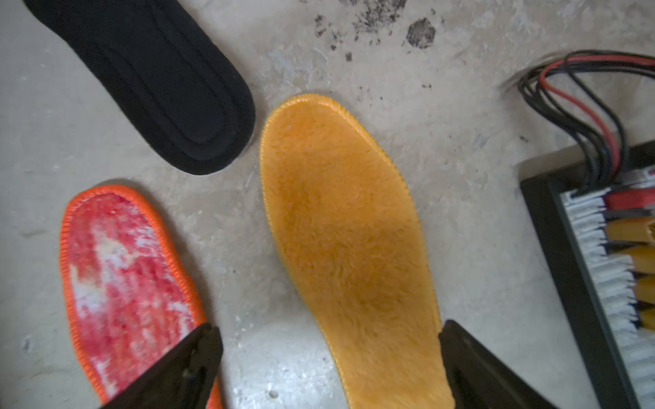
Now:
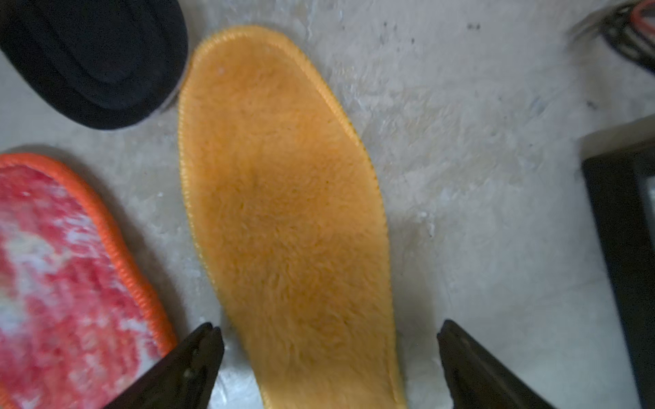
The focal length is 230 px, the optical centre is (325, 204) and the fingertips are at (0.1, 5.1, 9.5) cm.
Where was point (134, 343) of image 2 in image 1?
[177, 320]
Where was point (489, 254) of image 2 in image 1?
[448, 256]
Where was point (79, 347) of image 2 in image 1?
[138, 323]
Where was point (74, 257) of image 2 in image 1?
[140, 256]
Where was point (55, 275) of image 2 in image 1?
[127, 269]
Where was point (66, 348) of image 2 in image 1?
[130, 324]
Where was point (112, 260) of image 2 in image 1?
[166, 258]
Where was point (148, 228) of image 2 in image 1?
[190, 236]
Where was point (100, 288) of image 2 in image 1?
[157, 279]
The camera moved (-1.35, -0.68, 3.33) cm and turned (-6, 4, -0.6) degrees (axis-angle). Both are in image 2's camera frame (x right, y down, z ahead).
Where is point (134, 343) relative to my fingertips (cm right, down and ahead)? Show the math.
In image 1: (177, 320)
Lens distortion: small
Without the rotation = (177, 320) rotated by (6, -4, 0.6) degrees = (160, 294)
Disparity in y = 294 - 343 = -49 px
Pixels from centre = 294 - 204 = 90 px
Depth = (focal length · move down - pixels from centre · move ahead) / disparity = (230 · (-0.68) - 90 · 3.33) / (-49) = (-156.4 - 299.7) / (-49) = -456.1 / (-49) = 9.3 cm
Right of the camera ≈ -7.8 cm
Down from the camera ≈ 5.3 cm
Offset = (right, down, depth) - fingertips = (-7.8, 5.3, 9.3) - (0.1, 5.1, 9.5) = (-7.9, 0.2, -0.2) cm
Between the fingers? no
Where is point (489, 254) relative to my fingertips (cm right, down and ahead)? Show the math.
In image 1: (448, 256)
Lens distortion: small
Without the rotation = (448, 256) rotated by (6, -4, 0.6) degrees = (426, 231)
Disparity in x = 426 - 489 = -63 px
Pixels from centre = 426 - 325 = 101 px
Depth = (focal length · move right - pixels from centre · move ahead) / disparity = (230 · (-1.35) - 101 · 3.33) / (-63) = (-310.5 - 336.33) / (-63) = -646.83 / (-63) = 10.3 cm
Right of the camera = (x - centre x) · depth / focal length = (489 - 325) · 10.3 / 230 = 7.3 cm
Down from the camera = (y - centre y) · depth / focal length = (254 - 204) · 10.3 / 230 = 2.2 cm
Offset = (right, down, depth) - fingertips = (7.3, 2.2, 10.3) - (0.1, 5.1, 9.5) = (7.2, -2.9, 0.8) cm
Between the fingers? no
